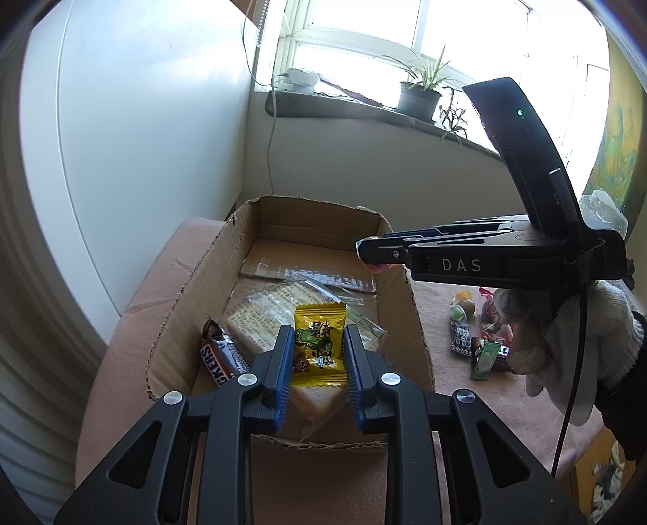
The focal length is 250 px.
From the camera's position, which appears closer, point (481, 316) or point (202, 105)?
point (481, 316)

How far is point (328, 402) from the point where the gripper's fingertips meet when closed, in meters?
0.05

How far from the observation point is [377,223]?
0.984 ft

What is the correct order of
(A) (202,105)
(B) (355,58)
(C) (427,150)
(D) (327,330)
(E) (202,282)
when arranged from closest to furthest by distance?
(D) (327,330) < (E) (202,282) < (A) (202,105) < (C) (427,150) < (B) (355,58)

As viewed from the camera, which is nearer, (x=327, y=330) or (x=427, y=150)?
(x=327, y=330)

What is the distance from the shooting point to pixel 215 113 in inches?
14.64

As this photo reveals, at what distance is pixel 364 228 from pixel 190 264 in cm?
21.9

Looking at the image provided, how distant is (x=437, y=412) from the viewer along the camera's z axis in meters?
0.06

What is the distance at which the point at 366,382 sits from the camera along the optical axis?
7.7cm

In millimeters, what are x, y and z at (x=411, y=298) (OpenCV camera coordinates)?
(74, 24, 188)

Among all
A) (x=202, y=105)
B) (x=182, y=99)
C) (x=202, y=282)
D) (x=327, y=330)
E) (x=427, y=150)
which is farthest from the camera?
(x=427, y=150)

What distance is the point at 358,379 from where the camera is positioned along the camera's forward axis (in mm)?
80

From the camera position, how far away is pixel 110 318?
0.17 m

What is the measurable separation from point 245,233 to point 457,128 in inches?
23.36

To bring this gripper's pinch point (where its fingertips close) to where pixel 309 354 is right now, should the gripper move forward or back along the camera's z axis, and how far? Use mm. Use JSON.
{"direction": "back", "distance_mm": 20}

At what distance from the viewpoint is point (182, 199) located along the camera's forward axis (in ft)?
1.08

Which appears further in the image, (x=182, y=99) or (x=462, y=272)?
(x=182, y=99)

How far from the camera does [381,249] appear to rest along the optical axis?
168 millimetres

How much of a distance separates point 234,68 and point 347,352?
0.57 m

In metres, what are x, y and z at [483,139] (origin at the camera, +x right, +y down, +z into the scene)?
(1.087, -0.852, 1.212)

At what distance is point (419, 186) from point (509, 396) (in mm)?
700

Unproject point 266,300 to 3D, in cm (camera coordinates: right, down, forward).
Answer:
(-4.3, 2.6, 19.9)

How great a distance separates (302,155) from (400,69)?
1.05 metres

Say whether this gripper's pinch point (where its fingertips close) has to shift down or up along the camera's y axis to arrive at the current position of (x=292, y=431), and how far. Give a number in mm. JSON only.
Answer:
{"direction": "down", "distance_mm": 73}

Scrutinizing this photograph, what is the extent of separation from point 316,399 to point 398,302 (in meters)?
0.11

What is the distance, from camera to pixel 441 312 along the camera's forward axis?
0.27 metres

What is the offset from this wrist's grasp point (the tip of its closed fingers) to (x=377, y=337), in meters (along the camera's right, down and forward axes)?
(0.044, 0.017, 0.047)
